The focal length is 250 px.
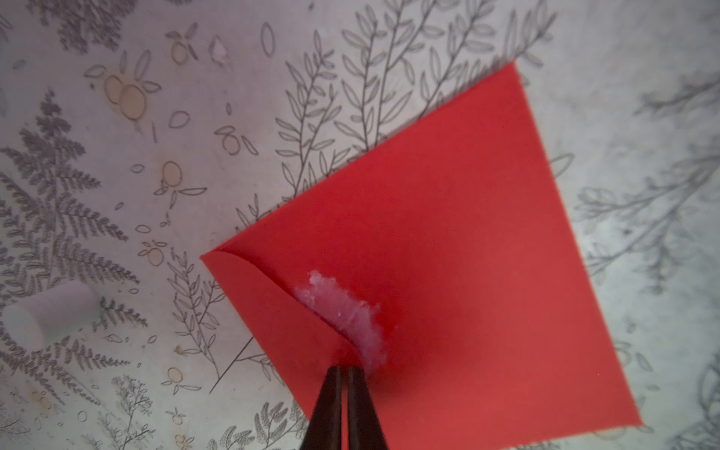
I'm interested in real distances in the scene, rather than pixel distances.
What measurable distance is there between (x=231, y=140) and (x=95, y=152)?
0.054m

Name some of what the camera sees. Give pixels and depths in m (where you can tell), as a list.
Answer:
- floral tablecloth [155,117]: 0.079 m
- white cylinder [47,316]

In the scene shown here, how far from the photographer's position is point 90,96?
3.22 inches

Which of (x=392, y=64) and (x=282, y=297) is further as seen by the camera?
(x=282, y=297)

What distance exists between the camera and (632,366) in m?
0.072

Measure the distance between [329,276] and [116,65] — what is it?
0.090 metres

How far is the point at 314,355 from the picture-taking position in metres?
0.092

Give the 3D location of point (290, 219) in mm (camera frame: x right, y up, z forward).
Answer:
(-19, 4, 80)

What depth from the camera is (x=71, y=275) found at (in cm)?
10.8

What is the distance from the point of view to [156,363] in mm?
112

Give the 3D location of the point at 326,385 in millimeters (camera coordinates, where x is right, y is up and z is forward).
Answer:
(-8, -46, 81)

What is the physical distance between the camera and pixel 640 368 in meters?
0.071

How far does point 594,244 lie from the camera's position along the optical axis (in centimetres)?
6.5

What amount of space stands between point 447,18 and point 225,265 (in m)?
0.093

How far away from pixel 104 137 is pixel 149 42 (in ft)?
0.116

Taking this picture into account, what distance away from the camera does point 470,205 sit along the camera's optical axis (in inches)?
2.70

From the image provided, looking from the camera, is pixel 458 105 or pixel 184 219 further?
pixel 184 219
